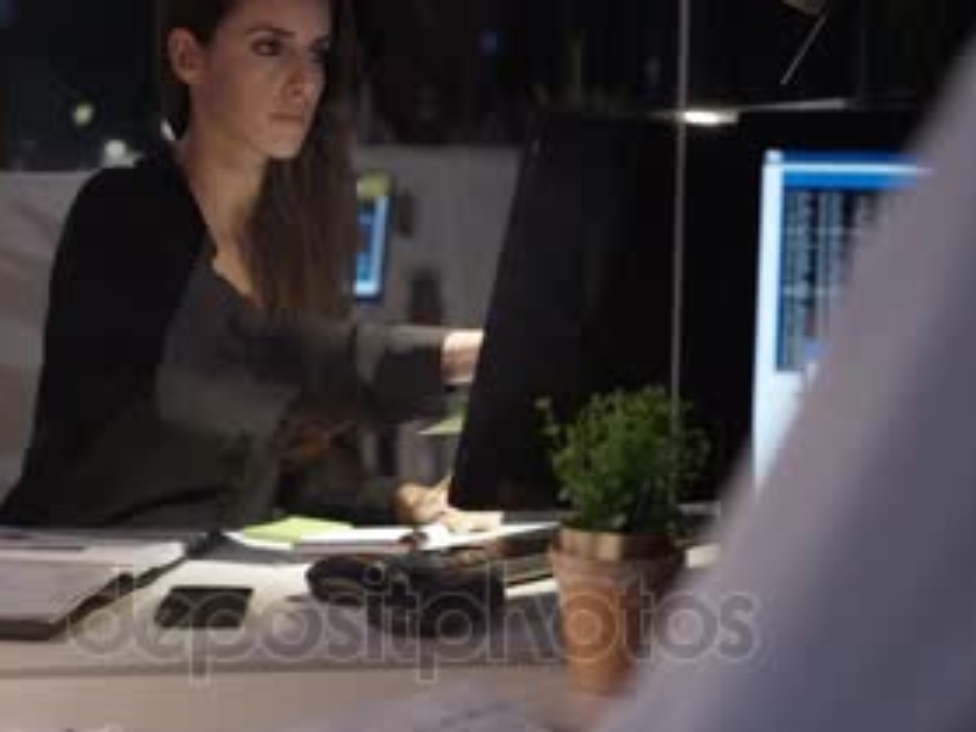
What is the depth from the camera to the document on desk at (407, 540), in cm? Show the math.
Opposite edges: (295, 545), (550, 533)
True size parallel to the image plane ≈ 26.2 cm
Size in the image = √((550 − 295)² + (545 − 533)²) = 255 px
Focal length ≈ 1910 px
Depth = focal length × true size / size in the image = 1910 × 26.2 / 255 = 196.2 cm
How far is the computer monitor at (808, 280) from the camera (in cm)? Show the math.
Opposite edges: (908, 159), (754, 475)
True size parallel to the image plane ≈ 29.4 cm
Size in the image = √((908 − 754)² + (475 − 159)²) = 352 px
Depth = focal length × true size / size in the image = 1910 × 29.4 / 352 = 159.5 cm
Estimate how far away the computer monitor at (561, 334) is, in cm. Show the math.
Opposite edges: (624, 114), (539, 508)
True size parallel to the image plane ≈ 38.1 cm
Size in the image = √((624 − 539)² + (508 − 114)²) = 403 px
Depth = focal length × true size / size in the image = 1910 × 38.1 / 403 = 180.6 cm
